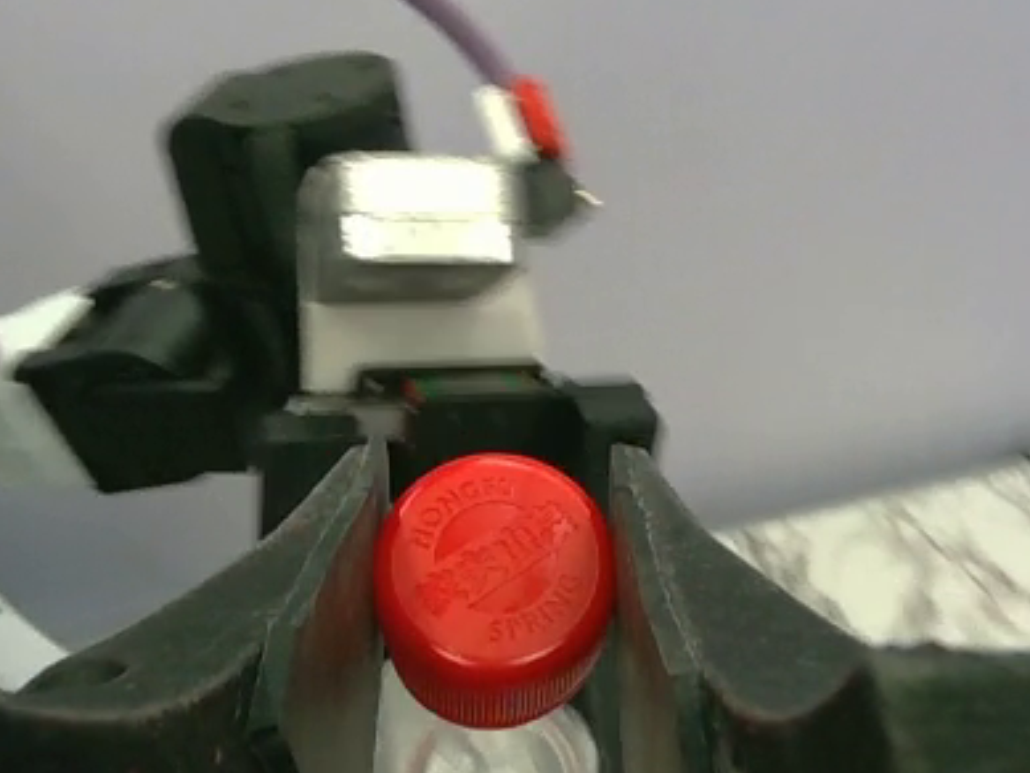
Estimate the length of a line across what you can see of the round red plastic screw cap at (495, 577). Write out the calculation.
Real size ~ 3.3 cm
Endpoints: (495, 454), (495, 726)
Size in the image = 726 - 454 = 272 px
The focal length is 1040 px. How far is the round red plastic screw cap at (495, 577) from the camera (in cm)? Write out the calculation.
Distance from the camera = focal length * real size / size in the image = 1040 * 3.3 / 272 = 12.6 cm
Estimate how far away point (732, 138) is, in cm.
74.3
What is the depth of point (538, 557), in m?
0.124
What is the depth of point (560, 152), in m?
0.239
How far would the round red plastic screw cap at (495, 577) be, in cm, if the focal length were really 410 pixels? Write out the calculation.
Distance from the camera = focal length * real size / size in the image = 410 * 3.3 / 272 = 5.0 cm
